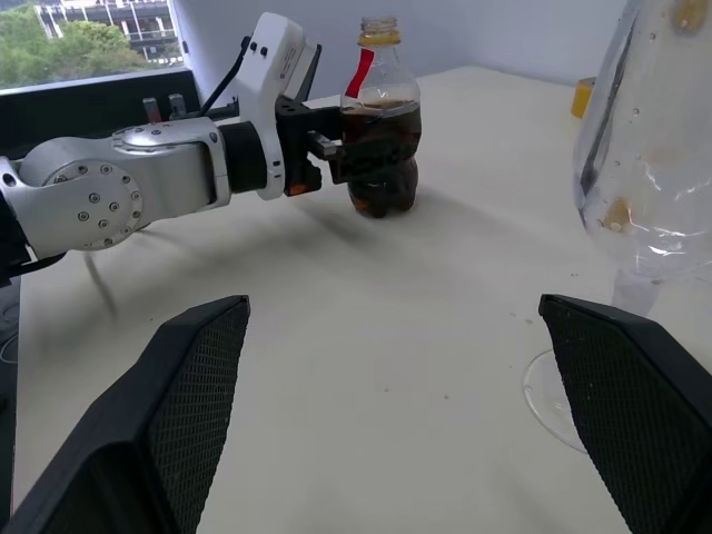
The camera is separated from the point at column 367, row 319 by 11.5 in.
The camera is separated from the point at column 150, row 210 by 11.8 in.
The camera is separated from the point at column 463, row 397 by 9.3 in.
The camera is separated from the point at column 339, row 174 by 13.7 in.
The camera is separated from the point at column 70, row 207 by 10.3 in.
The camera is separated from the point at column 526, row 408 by 8.9 in.
